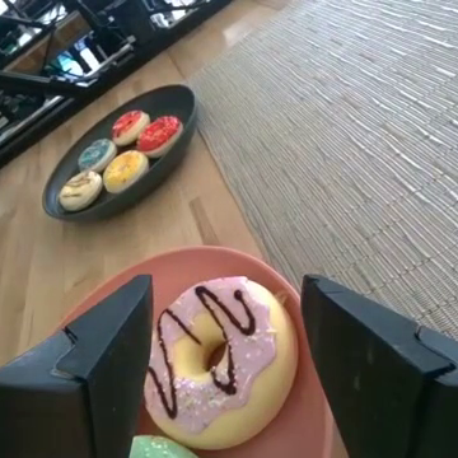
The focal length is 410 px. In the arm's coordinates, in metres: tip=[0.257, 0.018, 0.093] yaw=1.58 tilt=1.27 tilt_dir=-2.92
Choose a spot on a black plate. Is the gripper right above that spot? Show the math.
Black plate: pixel (171, 99)
Spot straight below the gripper: (362, 434)
Offset right in the picture ≈ -0.093 m
Offset up in the picture ≈ 0.361 m
Picture right, in the arm's axes = (cos(yaw), sin(yaw)) = (cos(1.58), sin(1.58)) = (-0.009, 1.000)
Picture up, in the arm's axes = (-sin(yaw), cos(yaw)) = (-1.000, -0.009)
Move = offset right * picture right + offset up * picture up = -0.093 * (-0.009, 1.000) + 0.361 * (-1.000, -0.009) = (-0.360, -0.096) m
New position = tip + move = (0.257, 0.018) + (-0.360, -0.096) = (-0.103, -0.078) m
Length of the move = sqrt((-0.360)^2 + (-0.096)^2) = 0.373 m
Lined up (within 0.02 m)? 0.373 >= 0.02, so no
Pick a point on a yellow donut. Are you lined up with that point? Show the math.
Yellow donut: pixel (126, 169)
Spot straight below the gripper: (362, 434)
Offset right in the picture ≈ -0.136 m
Offset up in the picture ≈ 0.255 m
Picture right, in the arm's axes = (cos(yaw), sin(yaw)) = (cos(1.58), sin(1.58)) = (-0.009, 1.000)
Picture up, in the arm's axes = (-sin(yaw), cos(yaw)) = (-1.000, -0.009)
Move = offset right * picture right + offset up * picture up = -0.136 * (-0.009, 1.000) + 0.255 * (-1.000, -0.009) = (-0.254, -0.138) m
New position = tip + move = (0.257, 0.018) + (-0.254, -0.138) = (0.003, -0.120) m
Length of the move = sqrt((-0.254)^2 + (-0.138)^2) = 0.289 m
Lined up (within 0.02 m)? 0.289 >= 0.02, so no
